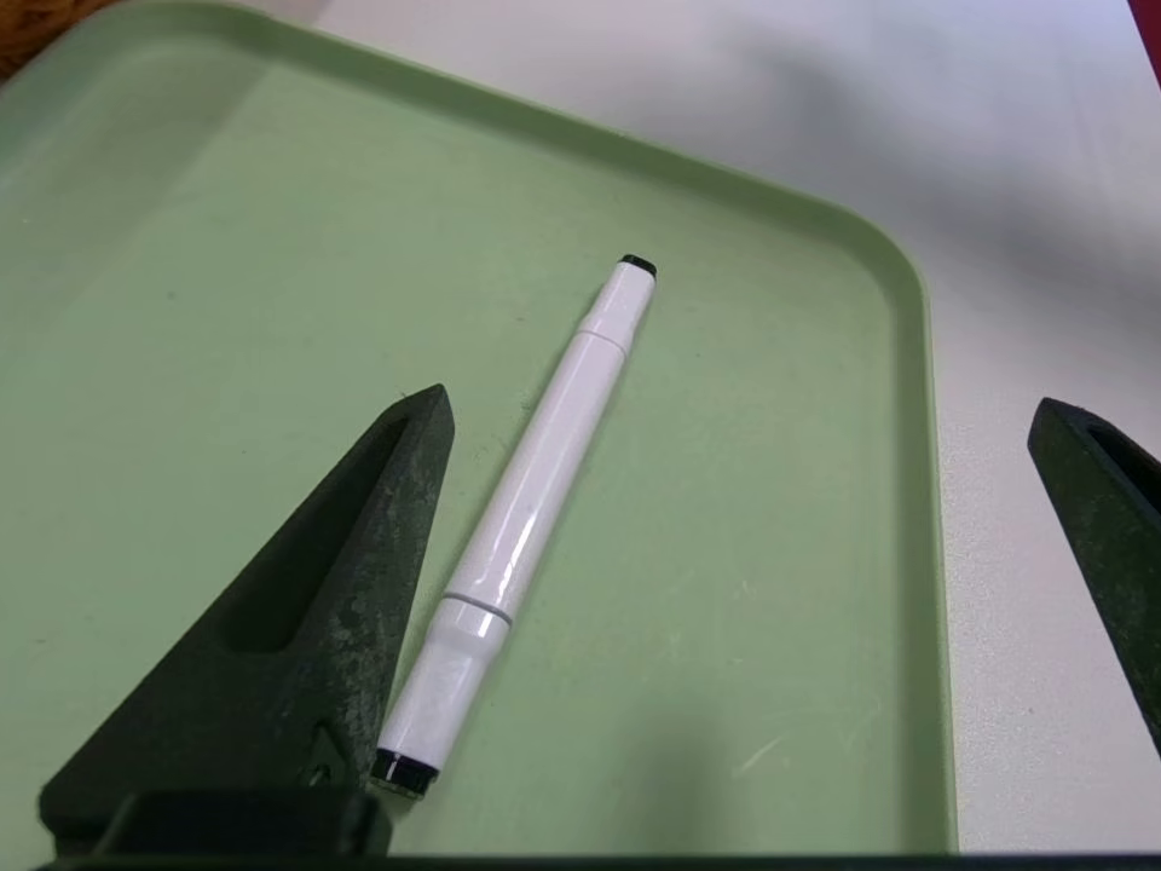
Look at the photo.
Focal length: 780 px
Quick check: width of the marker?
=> approximately 0.016 m
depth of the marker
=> approximately 0.176 m
